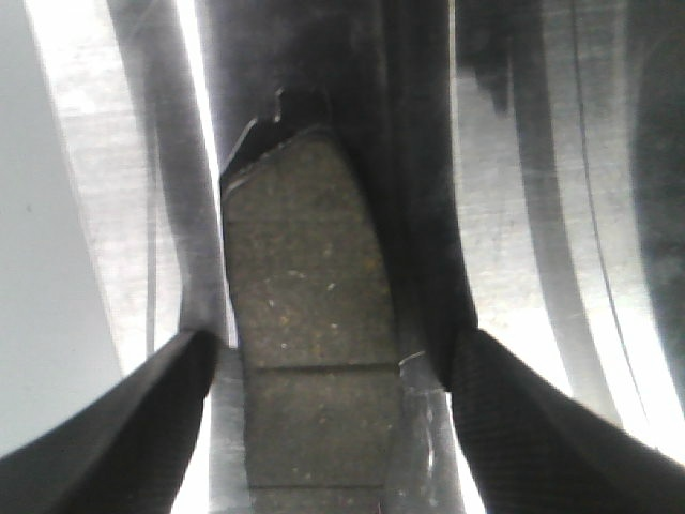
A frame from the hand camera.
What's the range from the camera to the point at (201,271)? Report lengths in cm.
11.6 cm

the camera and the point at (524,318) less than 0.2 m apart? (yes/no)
Yes

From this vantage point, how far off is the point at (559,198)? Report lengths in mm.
113 mm

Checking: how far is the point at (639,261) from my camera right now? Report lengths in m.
0.118 m

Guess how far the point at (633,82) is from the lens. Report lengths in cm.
10.6 cm

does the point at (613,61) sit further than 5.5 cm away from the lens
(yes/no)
Yes

